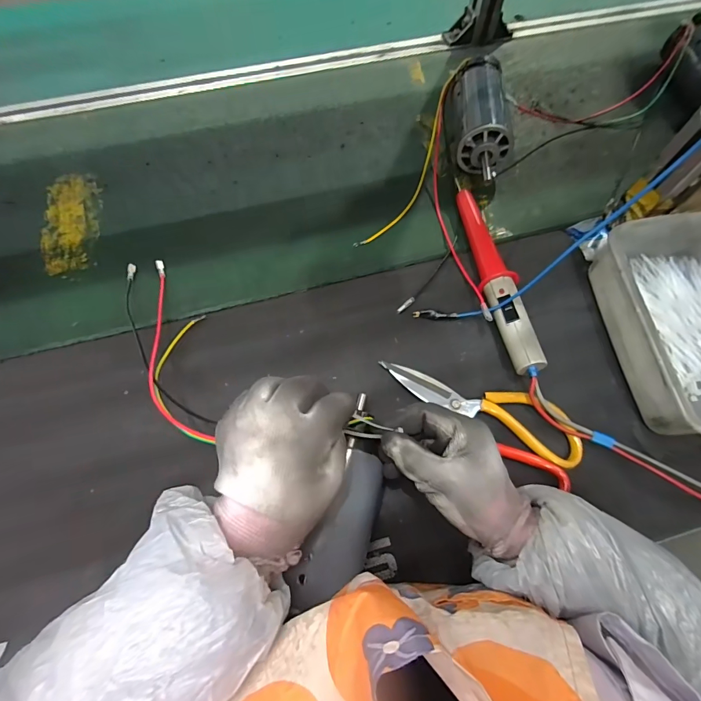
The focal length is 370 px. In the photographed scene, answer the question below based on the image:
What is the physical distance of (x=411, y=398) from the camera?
38.0cm

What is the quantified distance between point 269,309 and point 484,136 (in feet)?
1.12

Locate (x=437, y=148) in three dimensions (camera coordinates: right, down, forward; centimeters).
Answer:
(11.9, -27.6, 50.5)

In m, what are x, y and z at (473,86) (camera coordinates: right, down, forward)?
(0.168, -0.362, 0.505)

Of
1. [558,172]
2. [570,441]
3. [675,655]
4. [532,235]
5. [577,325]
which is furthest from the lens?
[558,172]

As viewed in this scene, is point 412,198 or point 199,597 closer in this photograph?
point 199,597

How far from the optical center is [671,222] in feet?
1.27

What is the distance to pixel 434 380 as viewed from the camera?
384mm

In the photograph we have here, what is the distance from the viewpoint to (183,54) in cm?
61.4

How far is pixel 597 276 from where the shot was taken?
411 millimetres

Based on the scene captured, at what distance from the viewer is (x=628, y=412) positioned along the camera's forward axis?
378 mm

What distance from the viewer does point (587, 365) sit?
1.338 feet

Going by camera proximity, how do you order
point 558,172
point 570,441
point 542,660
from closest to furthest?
point 542,660 → point 570,441 → point 558,172

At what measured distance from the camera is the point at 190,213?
494mm

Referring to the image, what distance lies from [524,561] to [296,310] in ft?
1.02

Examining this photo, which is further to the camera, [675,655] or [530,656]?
[675,655]

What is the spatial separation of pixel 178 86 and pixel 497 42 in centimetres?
53.4

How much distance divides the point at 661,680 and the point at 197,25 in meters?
0.92

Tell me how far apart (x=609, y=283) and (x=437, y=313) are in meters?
0.18

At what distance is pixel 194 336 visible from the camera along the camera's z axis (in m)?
0.41

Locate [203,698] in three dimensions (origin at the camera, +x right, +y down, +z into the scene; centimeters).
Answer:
(-6.8, 16.0, 16.9)

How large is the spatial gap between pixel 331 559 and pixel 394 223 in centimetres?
37.7
